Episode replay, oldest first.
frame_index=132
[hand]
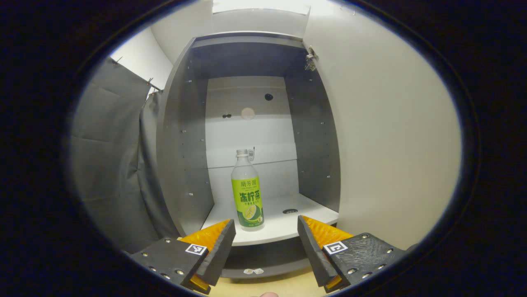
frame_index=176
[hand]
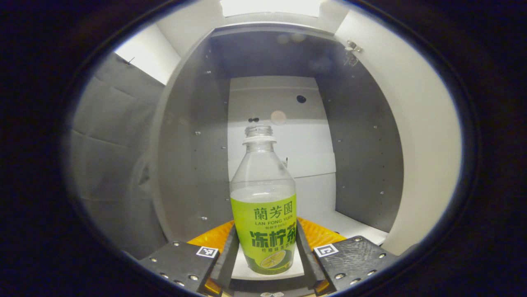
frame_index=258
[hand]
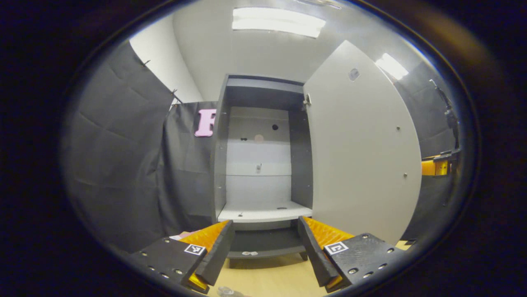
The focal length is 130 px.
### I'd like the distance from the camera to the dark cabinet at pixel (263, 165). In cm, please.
62.3 cm

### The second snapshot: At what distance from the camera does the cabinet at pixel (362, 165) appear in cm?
23.0 cm

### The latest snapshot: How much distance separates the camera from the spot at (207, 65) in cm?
144.5 cm

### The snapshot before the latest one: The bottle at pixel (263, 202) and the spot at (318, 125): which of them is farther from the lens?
The spot at (318, 125)

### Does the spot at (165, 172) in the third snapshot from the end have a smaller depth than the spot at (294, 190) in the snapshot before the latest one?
No

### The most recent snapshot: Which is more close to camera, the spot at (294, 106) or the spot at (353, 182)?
The spot at (353, 182)

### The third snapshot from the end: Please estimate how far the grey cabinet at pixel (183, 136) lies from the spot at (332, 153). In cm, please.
33.2 cm

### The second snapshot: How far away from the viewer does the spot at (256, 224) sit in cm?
8.1 cm

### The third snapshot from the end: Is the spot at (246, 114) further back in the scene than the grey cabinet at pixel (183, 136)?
Yes

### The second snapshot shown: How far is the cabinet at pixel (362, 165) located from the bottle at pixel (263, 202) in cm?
26.8 cm

